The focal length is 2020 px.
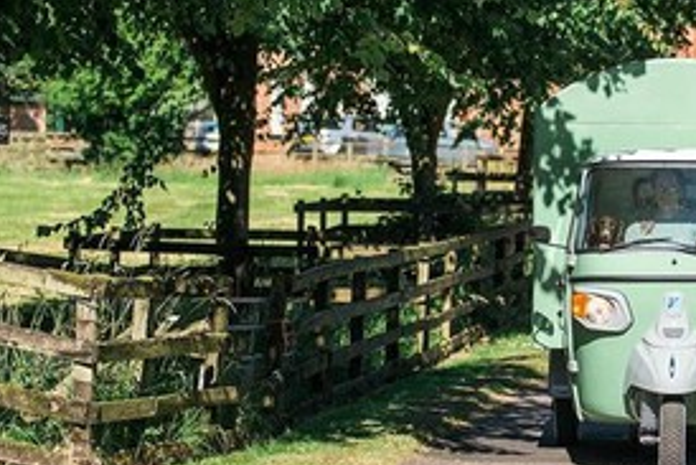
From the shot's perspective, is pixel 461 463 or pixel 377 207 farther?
pixel 377 207

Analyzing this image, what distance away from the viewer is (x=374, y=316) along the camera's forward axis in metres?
21.3

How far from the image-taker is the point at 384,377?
20.3 meters

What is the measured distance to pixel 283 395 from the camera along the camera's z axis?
16591mm

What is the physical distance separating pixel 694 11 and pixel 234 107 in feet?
47.1

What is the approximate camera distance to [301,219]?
30.9 metres

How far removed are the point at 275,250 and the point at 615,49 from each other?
16.8 ft

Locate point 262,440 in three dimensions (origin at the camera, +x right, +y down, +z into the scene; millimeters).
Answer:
(-664, 1627, 15816)

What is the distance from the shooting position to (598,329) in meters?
14.9

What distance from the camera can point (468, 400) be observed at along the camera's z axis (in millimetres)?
19256

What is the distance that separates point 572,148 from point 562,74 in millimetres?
5624

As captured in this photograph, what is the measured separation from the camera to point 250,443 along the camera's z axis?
15596mm

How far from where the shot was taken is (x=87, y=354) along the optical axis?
520 inches

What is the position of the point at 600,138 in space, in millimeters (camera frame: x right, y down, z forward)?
(2178, -813, 17339)

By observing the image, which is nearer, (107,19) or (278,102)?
(107,19)

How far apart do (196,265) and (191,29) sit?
5.63 metres

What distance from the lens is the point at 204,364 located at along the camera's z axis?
15.1m

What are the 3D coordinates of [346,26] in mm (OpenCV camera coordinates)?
(-8, -1955, 19321)

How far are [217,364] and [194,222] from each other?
34.0 m

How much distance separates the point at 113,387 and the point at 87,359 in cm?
150

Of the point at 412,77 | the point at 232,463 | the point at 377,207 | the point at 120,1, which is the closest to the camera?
the point at 232,463

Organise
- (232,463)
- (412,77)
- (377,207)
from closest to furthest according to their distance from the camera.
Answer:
(232,463), (412,77), (377,207)

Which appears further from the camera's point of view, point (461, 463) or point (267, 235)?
point (267, 235)
